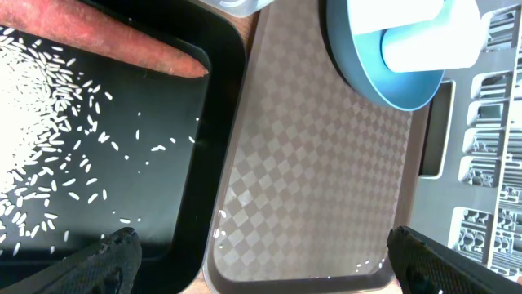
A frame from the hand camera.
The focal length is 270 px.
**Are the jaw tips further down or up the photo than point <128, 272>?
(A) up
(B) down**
A

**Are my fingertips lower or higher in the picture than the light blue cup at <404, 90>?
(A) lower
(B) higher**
A

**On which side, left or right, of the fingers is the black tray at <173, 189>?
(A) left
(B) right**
A

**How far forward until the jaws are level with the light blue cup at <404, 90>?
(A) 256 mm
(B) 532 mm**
A

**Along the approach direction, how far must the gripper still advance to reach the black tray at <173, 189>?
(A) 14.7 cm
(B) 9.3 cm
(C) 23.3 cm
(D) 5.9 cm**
B

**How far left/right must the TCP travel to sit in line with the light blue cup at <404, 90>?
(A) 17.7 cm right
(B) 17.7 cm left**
A

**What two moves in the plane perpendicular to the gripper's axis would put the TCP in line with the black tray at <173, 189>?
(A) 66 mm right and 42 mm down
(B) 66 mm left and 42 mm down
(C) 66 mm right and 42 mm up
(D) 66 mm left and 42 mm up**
B

